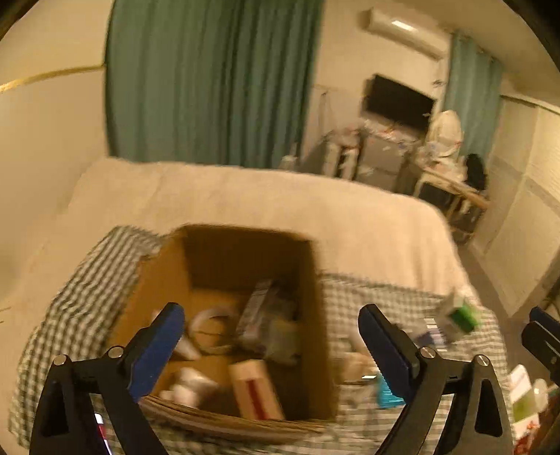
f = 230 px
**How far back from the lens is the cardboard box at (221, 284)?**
About 400 mm from the camera.

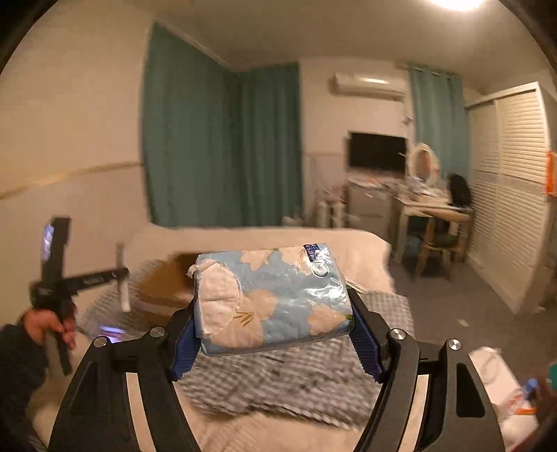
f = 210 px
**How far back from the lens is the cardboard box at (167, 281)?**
About 666 mm from the camera.

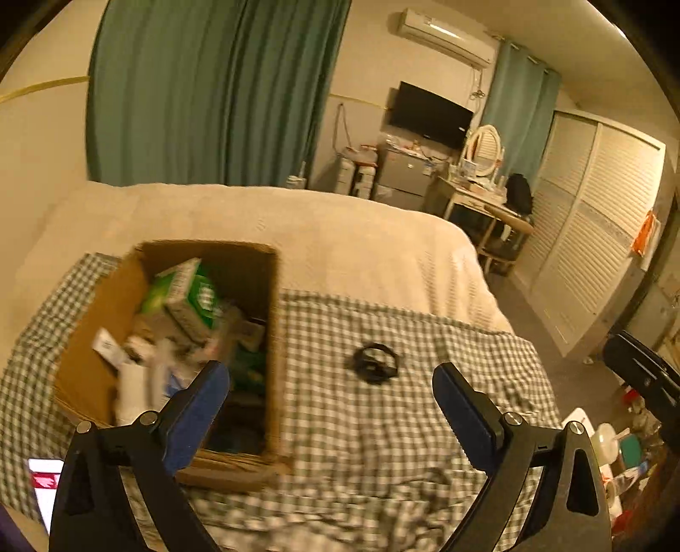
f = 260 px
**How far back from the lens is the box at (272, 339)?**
About 229 mm from the camera.

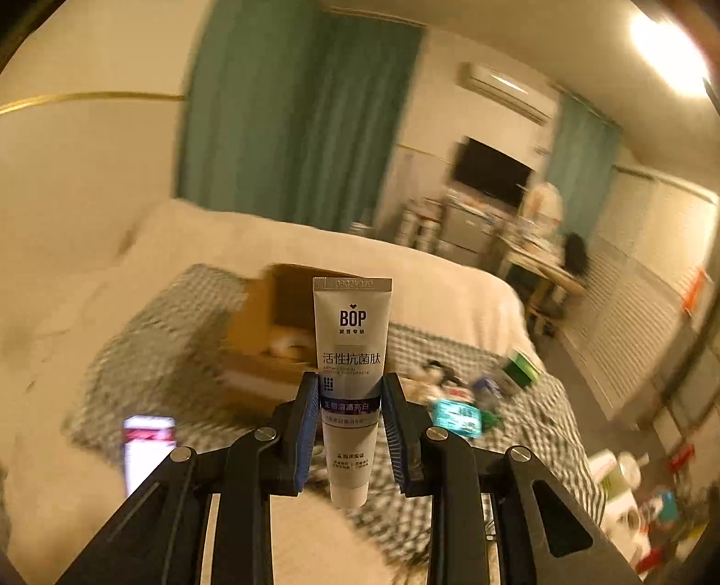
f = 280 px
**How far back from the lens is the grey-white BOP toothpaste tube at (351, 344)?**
About 107 mm from the camera.

